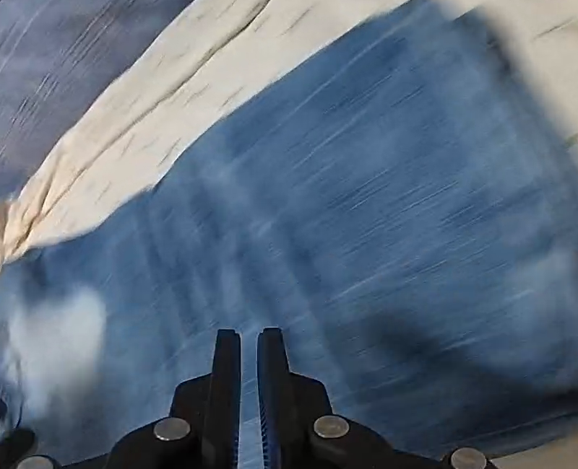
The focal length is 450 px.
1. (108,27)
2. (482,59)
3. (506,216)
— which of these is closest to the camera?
(506,216)

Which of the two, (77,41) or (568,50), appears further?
(77,41)

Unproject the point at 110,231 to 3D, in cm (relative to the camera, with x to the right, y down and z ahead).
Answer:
(-11.8, -0.2, 27.6)

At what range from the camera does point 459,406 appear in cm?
13.1

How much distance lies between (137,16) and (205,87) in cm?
22.0

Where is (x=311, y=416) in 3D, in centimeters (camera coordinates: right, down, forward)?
(0.5, 3.8, 8.7)

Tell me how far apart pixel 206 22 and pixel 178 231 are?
238 mm

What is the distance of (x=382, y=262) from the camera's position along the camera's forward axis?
16.6 cm

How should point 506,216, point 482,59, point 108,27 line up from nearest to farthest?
1. point 506,216
2. point 482,59
3. point 108,27

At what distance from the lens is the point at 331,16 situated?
23.8 centimetres

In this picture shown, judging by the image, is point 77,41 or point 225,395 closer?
point 225,395

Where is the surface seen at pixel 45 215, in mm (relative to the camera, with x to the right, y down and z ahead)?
(-329, -25, 537)

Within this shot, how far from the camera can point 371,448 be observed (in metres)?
0.073

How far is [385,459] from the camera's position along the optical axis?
2.75 inches

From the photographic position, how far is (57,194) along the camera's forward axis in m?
0.518

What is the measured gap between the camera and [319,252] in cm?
18.2

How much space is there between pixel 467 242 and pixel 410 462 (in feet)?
0.304

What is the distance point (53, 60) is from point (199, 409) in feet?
1.840

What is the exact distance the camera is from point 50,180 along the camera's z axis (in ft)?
1.833

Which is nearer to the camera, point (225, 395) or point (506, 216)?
point (225, 395)

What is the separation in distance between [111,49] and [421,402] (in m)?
0.513

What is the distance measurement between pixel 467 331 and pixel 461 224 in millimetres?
38

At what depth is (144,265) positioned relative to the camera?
246mm
